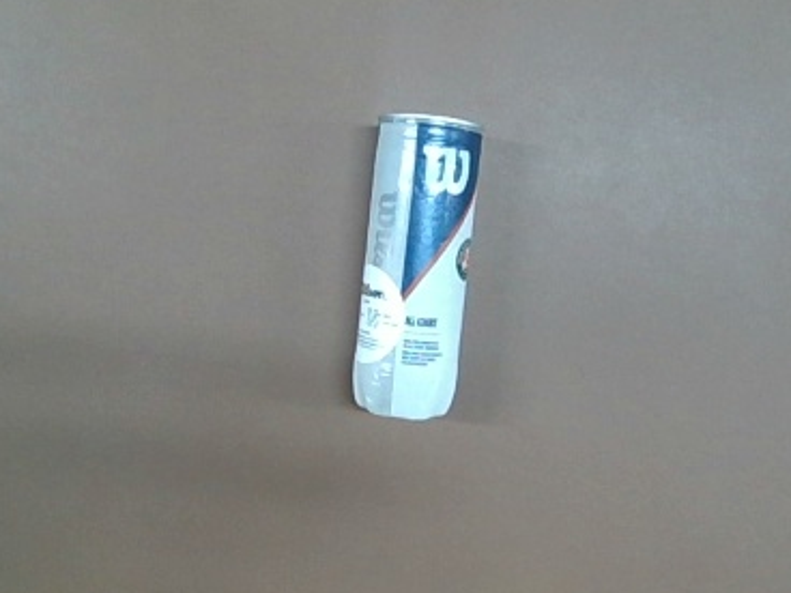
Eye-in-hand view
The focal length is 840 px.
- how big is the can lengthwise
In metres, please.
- Roughly 0.207 metres.
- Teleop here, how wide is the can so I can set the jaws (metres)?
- Maybe 0.070 metres.
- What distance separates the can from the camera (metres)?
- 0.561 metres or so.
